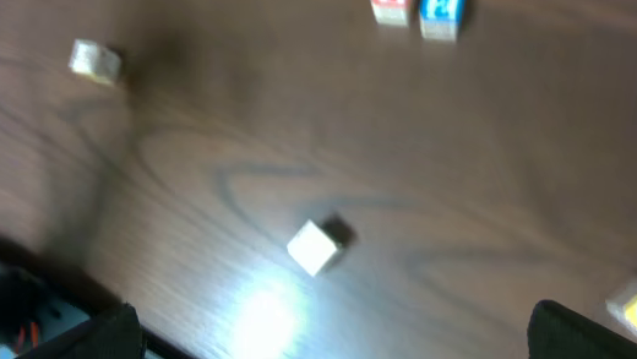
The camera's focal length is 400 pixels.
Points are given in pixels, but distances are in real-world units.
(1) I want to know how far the spot at pixel column 212, row 226 is from the spot at pixel column 347, row 304.
Solution: ~14.6 centimeters
(2) What distance separates the spot at pixel column 387, row 241 from the camera?
Solution: ~32.9 centimeters
(3) Going by depth from the camera, is the spot at pixel column 564, row 326 the nearer one relative to the spot at pixel column 337, row 87?
Solution: yes
(4) From this vantage point, how far off is the spot at pixel column 347, row 304?
Solution: ~33.1 centimeters
(5) Calculate the distance from the spot at pixel column 387, row 241 to the spot at pixel column 619, row 10.
Solution: ~25.7 centimeters
(6) is the camera less than 20 centimeters away from the spot at pixel column 212, row 226
Solution: no
